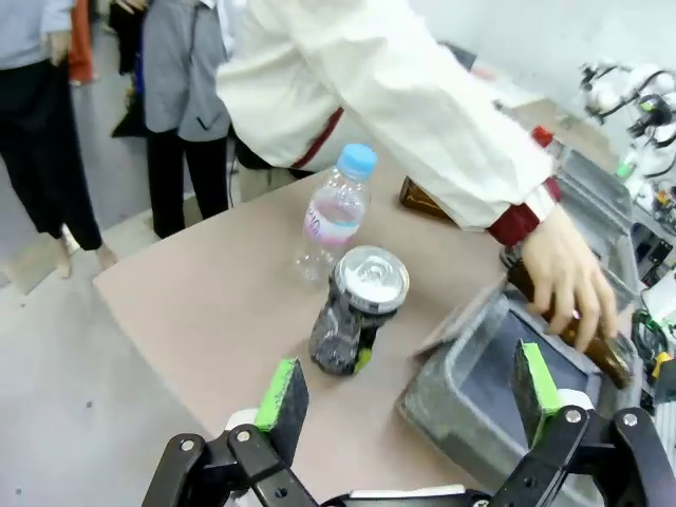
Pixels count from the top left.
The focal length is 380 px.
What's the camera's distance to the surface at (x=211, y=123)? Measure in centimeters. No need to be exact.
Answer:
Close to 118 cm.
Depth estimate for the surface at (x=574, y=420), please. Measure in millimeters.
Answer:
Looks like 78 mm.
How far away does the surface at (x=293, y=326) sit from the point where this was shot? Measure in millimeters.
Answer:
I'd say 390 mm.
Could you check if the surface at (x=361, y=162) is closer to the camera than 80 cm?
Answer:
Yep
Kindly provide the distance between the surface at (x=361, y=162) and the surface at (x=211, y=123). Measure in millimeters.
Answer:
About 1039 mm apart.
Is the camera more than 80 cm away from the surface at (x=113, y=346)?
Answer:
Yep
